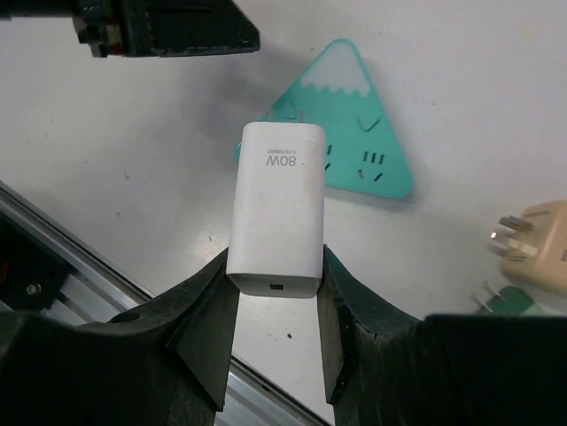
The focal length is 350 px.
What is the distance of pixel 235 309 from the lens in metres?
0.132

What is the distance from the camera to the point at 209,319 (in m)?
0.093

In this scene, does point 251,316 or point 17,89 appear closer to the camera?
point 251,316

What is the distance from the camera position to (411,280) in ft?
0.957

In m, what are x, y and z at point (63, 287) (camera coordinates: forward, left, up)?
(0.357, 0.235, -0.079)

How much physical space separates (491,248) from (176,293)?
0.888 ft

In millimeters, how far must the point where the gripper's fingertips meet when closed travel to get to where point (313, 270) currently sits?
37

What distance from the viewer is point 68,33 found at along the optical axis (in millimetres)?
390

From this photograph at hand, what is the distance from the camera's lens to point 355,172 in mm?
279

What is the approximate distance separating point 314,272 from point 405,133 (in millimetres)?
229

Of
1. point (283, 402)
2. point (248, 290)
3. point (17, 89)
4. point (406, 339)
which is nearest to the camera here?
point (406, 339)

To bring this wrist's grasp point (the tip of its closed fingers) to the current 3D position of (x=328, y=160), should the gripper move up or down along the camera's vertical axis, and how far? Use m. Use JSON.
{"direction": "up", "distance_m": 0.060}

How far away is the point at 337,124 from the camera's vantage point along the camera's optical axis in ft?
0.913

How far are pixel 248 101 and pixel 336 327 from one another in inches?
11.65

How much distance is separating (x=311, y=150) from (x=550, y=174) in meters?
0.254

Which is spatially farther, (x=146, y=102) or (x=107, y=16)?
(x=146, y=102)

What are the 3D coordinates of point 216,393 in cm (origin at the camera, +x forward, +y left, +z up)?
(10.0, 2.2, -5.3)

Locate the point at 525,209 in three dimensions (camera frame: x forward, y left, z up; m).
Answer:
(0.279, -0.190, 0.001)

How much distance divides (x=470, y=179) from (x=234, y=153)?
0.696 feet

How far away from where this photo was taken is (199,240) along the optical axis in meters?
0.334

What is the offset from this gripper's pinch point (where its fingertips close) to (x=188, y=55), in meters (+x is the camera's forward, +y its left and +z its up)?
(0.051, 0.054, 0.109)

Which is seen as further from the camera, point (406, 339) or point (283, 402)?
point (283, 402)

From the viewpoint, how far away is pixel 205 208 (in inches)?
13.22

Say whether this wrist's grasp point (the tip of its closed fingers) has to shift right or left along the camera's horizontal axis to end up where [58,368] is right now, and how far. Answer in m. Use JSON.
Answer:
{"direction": "left", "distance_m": 0.021}

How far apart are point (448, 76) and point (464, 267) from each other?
0.540 ft

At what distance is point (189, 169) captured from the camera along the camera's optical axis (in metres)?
0.343

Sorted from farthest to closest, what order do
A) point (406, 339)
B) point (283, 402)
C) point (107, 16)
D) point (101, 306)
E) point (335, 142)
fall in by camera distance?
point (101, 306), point (283, 402), point (335, 142), point (107, 16), point (406, 339)
